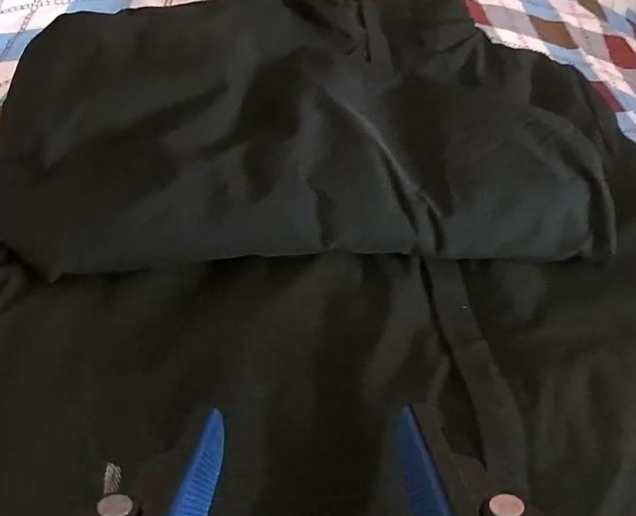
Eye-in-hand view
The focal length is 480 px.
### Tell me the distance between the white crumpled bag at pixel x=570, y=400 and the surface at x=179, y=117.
white crumpled bag not visible

### Locate the jacket with one point.
x=314, y=241

